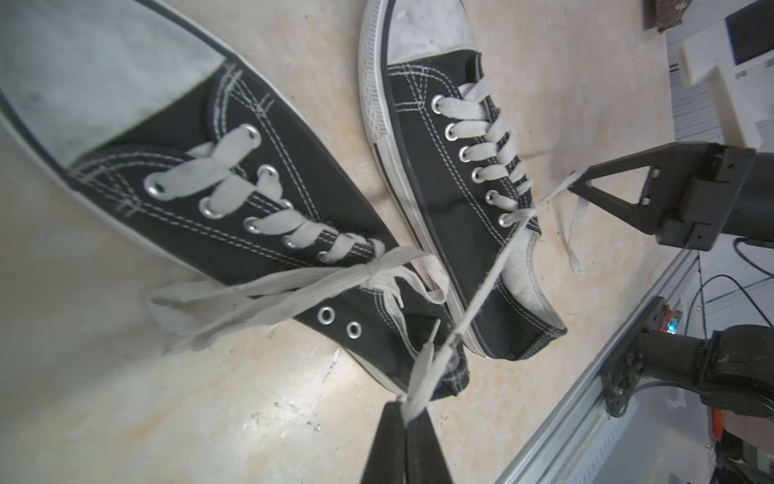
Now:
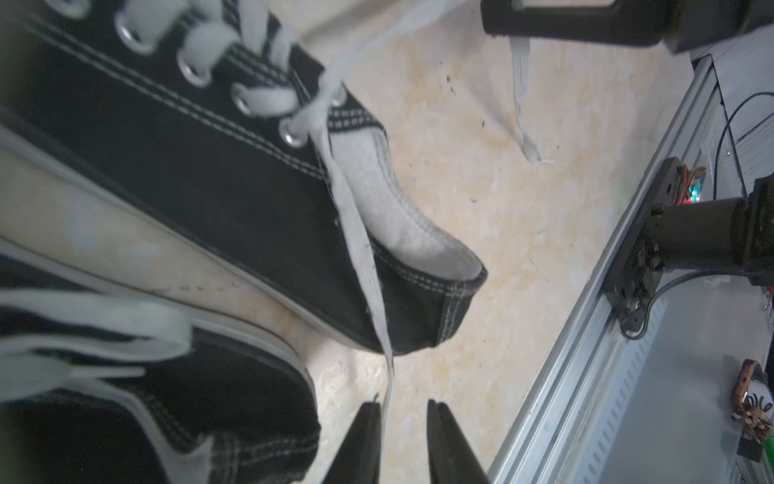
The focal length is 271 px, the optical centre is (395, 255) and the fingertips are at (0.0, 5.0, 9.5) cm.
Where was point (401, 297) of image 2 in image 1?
[507, 324]
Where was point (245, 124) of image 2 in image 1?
[484, 208]
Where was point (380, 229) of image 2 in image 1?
[512, 281]
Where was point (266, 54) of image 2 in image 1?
[516, 185]
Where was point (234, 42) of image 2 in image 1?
[506, 176]
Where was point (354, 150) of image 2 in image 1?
[520, 237]
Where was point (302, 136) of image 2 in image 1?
[509, 223]
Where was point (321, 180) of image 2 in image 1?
[500, 245]
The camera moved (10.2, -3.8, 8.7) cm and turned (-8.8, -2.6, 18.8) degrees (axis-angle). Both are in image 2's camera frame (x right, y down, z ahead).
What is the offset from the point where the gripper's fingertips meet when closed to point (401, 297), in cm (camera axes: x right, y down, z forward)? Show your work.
Same point in image 1: (507, 324)
Lens distortion: small
With the camera's turn undone = (507, 324) rotated by (8.8, 2.6, -18.8) degrees = (529, 241)
Disparity in x = 529 - 401 = 128 px
Pixels from centre = 529 - 395 = 134 px
Depth = (focal length * move right - pixels from centre * move ahead) / disparity = (271 * 10.2 - 134 * 8.7) / 128 = (2764.2 - 1165.8) / 128 = 1598.4 / 128 = 12.5 cm
Right of the camera = (x - centre x) * depth / focal length = (401 - 395) * 12.5 / 271 = 0.3 cm
Down from the camera = (y - centre y) * depth / focal length = (297 - 255) * 12.5 / 271 = 1.9 cm
From the fingertips = (right, down, depth) - fingertips = (0.3, 1.9, 12.5) - (0.0, 5.0, 9.5) = (0.3, -3.1, 3.0) cm
Would the fingertips close on that exact spot? no
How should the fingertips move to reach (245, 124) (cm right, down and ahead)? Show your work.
Same point in image 1: (484, 208)
Lens distortion: small
With the camera's turn undone = (484, 208) rotated by (8.8, 2.6, -18.8) degrees = (474, 133)
Disparity in x = 474 - 245 = 229 px
Pixels from centre = 474 - 395 = 79 px
Depth = (focal length * move right - pixels from centre * move ahead) / disparity = (271 * 10.2 - 79 * 8.7) / 229 = (2764.2 - 687.3) / 229 = 2076.9 / 229 = 9.1 cm
Right of the camera ≈ -5.0 cm
Down from the camera ≈ -4.1 cm
From the fingertips = (right, down, depth) - fingertips = (-5.0, -4.1, 9.1) - (0.0, 5.0, 9.5) = (-5.0, -9.1, -0.4) cm
Would the fingertips close on that exact spot? no
